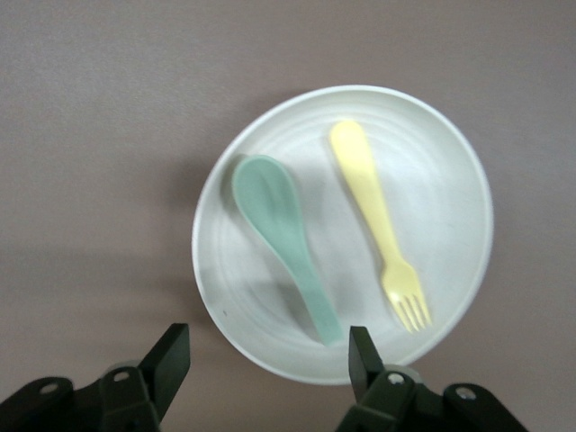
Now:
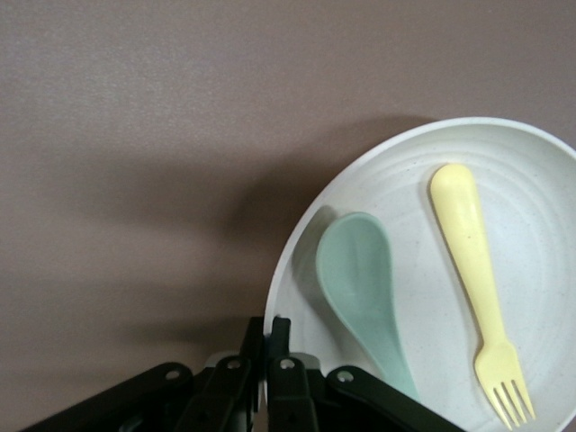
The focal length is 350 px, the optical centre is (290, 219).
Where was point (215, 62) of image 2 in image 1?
[166, 48]
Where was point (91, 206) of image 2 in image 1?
[88, 156]
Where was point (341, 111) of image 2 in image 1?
[262, 76]
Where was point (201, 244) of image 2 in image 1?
[167, 180]
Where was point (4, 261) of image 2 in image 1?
[34, 196]
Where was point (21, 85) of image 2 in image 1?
[35, 74]
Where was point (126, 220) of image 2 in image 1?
[113, 165]
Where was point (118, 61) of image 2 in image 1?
[98, 52]
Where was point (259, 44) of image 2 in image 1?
[196, 32]
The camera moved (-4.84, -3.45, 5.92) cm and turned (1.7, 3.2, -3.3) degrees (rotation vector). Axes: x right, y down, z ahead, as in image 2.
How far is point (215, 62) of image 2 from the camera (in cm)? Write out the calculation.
Same point in image 1: (166, 48)
Lens distortion: small
Without the rotation = (166, 48) rotated by (-1.7, -3.2, 3.3) degrees = (155, 50)
Disparity in x = 155 - 215 = -60 px
Pixels from centre = 155 - 290 = -135 px
Depth = (focal length · move right - pixels from centre · move ahead) / disparity = (350 · (-4.84) - (-135) · 5.92) / (-60) = (-1694 - (-799.2)) / (-60) = -894.8 / (-60) = 14.9 cm
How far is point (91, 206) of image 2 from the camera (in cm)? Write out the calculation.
Same point in image 1: (88, 156)
Lens distortion: small
Without the rotation = (88, 156) rotated by (-1.7, -3.2, 3.3) degrees = (66, 152)
Disparity in y = 152 - 206 = -54 px
Pixels from centre = 152 - 219 = -67 px
Depth = (focal length · move down - pixels from centre · move ahead) / disparity = (350 · (-3.45) - (-67) · 5.92) / (-54) = (-1207.5 - (-396.64)) / (-54) = -810.86 / (-54) = 15.0 cm
